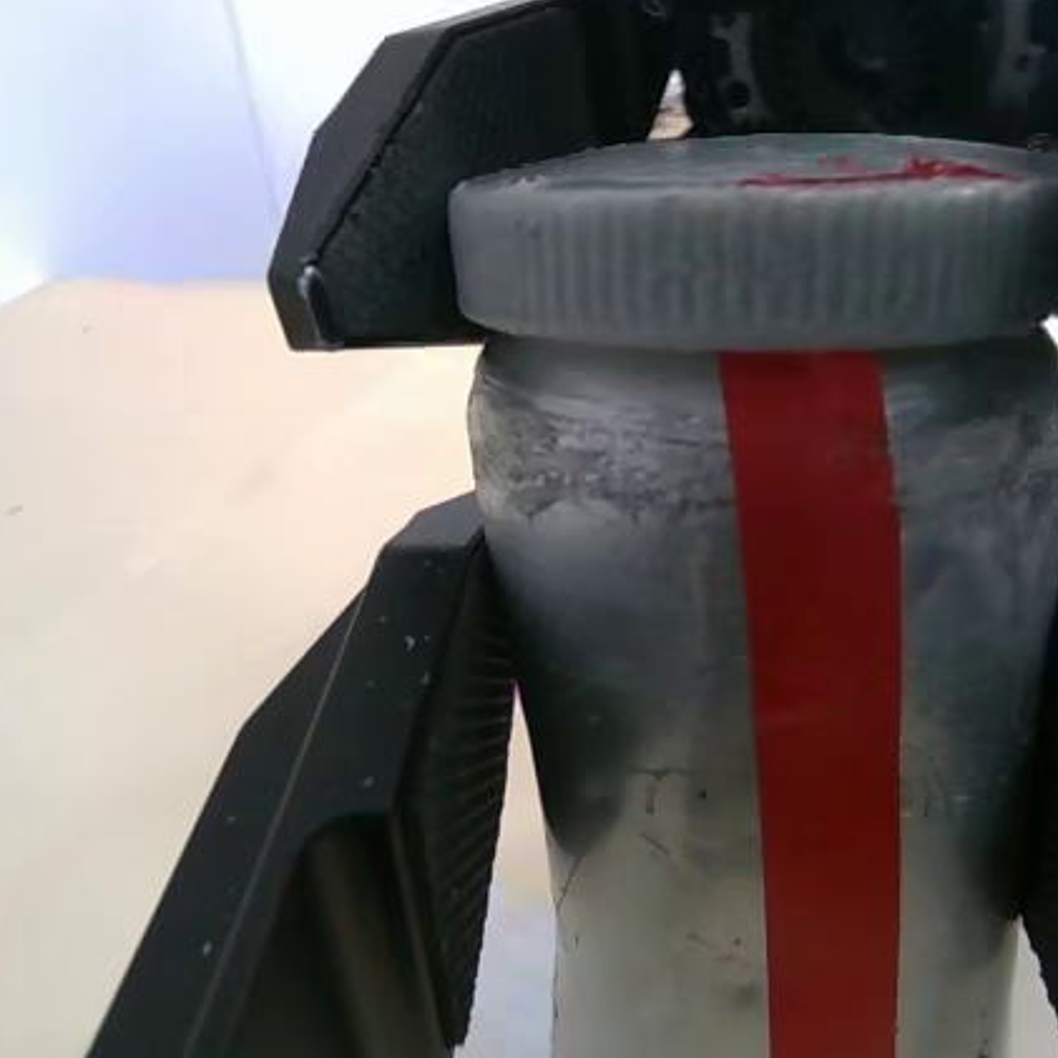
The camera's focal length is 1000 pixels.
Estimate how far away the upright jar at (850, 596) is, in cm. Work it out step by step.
Real size: about 4.0 cm
Edges: (506, 596), (1054, 596)
Size in pixels = 1054 - 506 = 548 px
Depth = focal length * real size / size in pixels = 1000 * 4.0 / 548 = 7.3 cm
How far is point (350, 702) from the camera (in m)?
0.066
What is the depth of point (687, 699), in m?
0.068
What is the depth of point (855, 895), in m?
0.072
